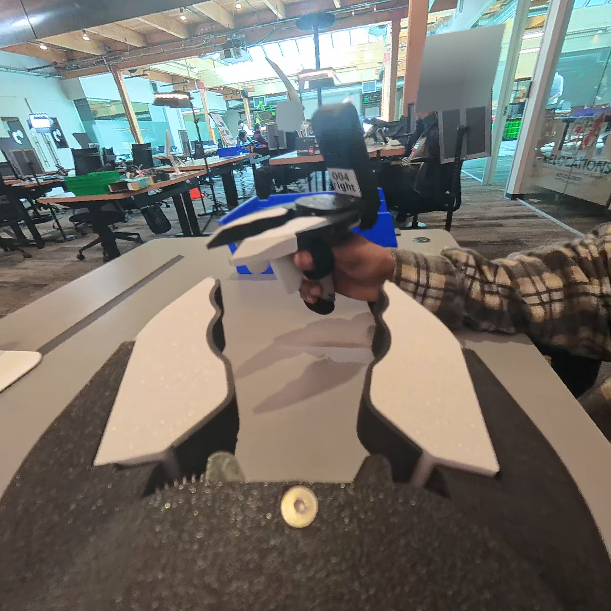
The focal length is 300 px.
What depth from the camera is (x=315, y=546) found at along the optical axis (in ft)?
0.15

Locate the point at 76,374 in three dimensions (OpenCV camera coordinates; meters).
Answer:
(-0.264, 0.079, 0.338)

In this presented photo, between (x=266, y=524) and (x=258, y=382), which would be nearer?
(x=266, y=524)

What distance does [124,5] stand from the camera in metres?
3.52

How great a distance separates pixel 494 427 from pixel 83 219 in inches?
143.73

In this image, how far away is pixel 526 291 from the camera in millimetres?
314

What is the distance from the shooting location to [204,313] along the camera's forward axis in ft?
0.33

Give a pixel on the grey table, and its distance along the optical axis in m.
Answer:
(293,428), 0.252 m

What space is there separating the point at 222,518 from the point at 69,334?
0.49 metres

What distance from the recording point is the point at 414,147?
1.82 m

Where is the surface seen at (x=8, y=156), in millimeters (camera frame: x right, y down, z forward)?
(-3627, -1823, 3554)

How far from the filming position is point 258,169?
3698 mm

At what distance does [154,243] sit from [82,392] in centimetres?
80.8

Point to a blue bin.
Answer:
(381, 225)

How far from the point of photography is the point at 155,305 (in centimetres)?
47.1

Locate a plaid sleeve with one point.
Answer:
(522, 294)

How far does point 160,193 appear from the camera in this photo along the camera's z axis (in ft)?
7.91

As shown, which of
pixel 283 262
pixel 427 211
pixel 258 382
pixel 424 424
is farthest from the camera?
pixel 427 211

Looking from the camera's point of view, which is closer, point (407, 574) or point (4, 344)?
point (407, 574)

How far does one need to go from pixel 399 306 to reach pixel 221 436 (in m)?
0.07
